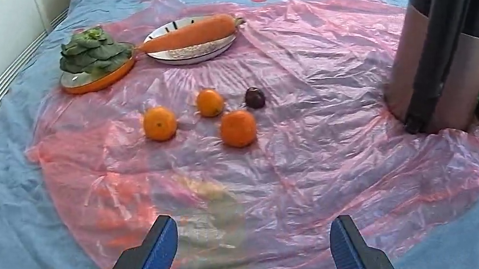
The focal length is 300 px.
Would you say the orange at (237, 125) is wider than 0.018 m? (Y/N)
Y

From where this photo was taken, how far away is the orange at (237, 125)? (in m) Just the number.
0.348

